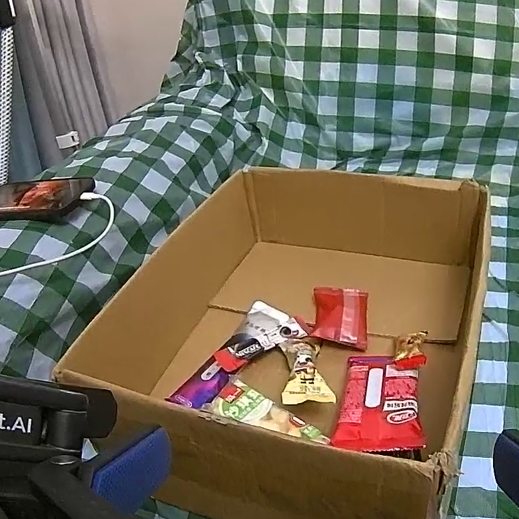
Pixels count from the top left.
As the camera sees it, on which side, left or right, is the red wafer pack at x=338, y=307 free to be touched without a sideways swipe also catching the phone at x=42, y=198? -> right
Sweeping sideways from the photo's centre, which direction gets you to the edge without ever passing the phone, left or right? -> right
